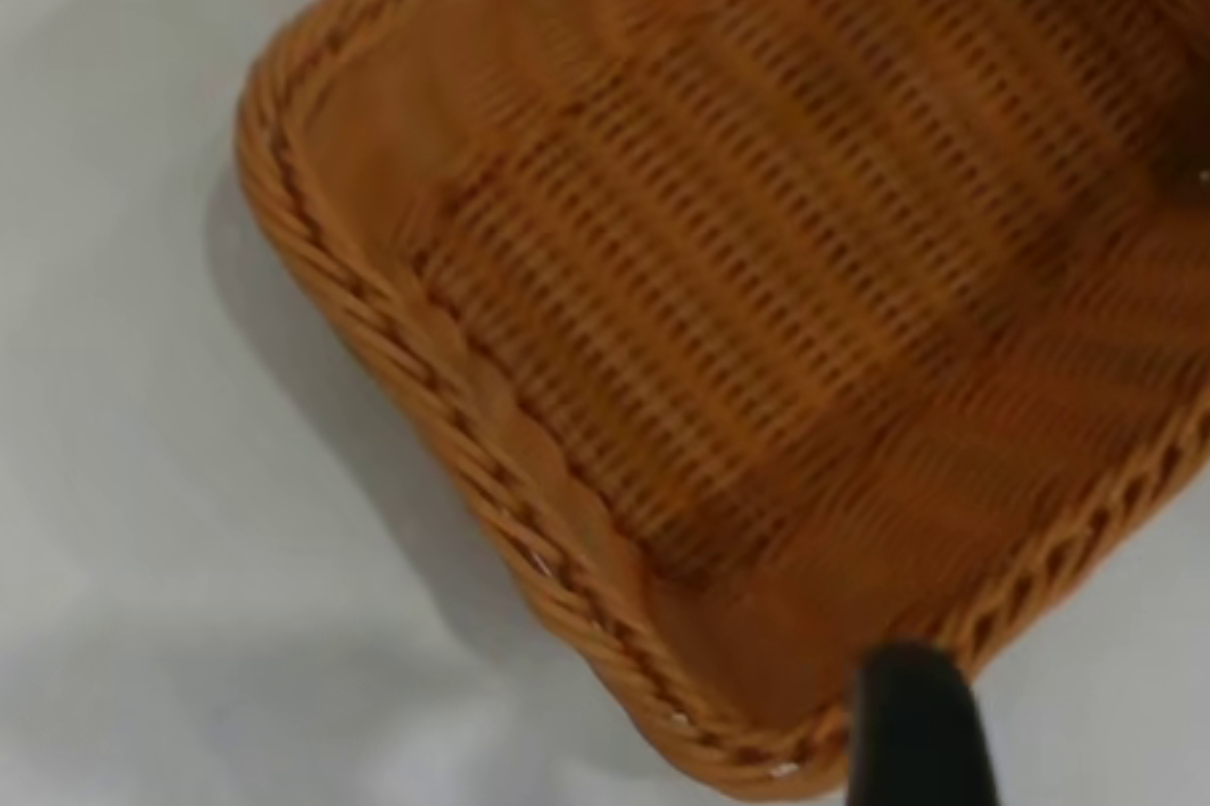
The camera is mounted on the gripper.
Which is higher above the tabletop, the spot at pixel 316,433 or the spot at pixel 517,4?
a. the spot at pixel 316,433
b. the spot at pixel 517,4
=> b
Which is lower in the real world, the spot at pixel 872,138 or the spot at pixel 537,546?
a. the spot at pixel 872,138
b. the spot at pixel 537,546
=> a
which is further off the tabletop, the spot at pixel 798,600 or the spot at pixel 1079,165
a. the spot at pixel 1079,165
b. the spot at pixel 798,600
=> b
